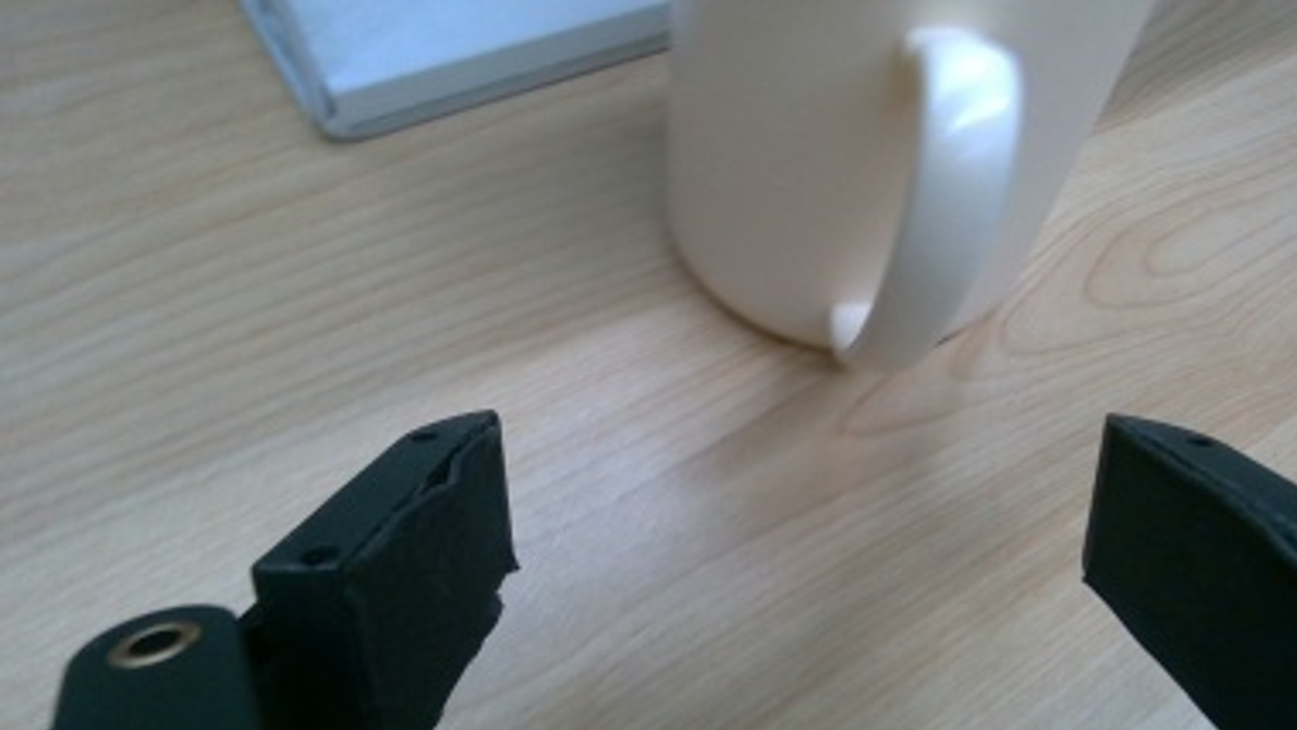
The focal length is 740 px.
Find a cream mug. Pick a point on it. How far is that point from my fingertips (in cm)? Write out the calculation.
Where the fingertips would meet: pixel (786, 458), depth ≈ 11.4 cm
Cream mug: pixel (882, 121), depth ≈ 11.3 cm
Ahead = object depth − fingertip depth = 11.3 − 11.4 = -0.1 cm
Right of the fingertips ≈ 1.5 cm
Down from the fingertips ≈ -5.2 cm
Distance = √(ahead² + right² + down²) = √((-0.1)² + 1.5² + (-5.2)²) = 5.4 cm
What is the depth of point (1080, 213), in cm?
19.6
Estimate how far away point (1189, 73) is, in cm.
23.7
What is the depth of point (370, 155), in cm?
18.8
